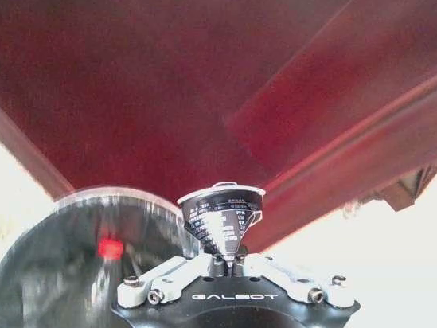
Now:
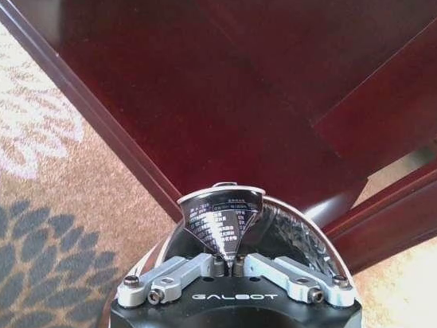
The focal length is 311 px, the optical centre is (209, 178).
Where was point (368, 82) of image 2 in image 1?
[273, 84]
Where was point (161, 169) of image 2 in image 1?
[54, 165]
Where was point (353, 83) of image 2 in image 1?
[260, 84]
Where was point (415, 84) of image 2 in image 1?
[312, 88]
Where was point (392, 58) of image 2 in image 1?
[292, 62]
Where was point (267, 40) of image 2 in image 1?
[180, 38]
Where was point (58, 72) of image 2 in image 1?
out of view
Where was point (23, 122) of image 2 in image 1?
out of view
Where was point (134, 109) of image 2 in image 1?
[26, 101]
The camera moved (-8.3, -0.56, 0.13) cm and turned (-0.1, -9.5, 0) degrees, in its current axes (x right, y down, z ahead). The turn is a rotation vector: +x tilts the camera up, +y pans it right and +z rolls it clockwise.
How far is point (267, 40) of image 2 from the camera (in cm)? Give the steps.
Match in image 1: (180, 38)
Lens distortion: small
Corrected for the turn = (180, 38) rotated by (0.1, 9.5, 0) degrees = (232, 38)
Disparity in x = 232 - 267 = -35 px
Pixels from centre = 232 - 209 = 23 px
Depth = (focal length * move right - pixels from centre * move ahead) / disparity = (311 * (-8.3) - 23 * 0.13) / (-35) = (-2581.3 - 2.99) / (-35) = -2584.29 / (-35) = 73.8 cm
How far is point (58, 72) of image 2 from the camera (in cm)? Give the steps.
Match in image 1: out of view, so can't triangulate
Estimated depth: about 57.8 cm
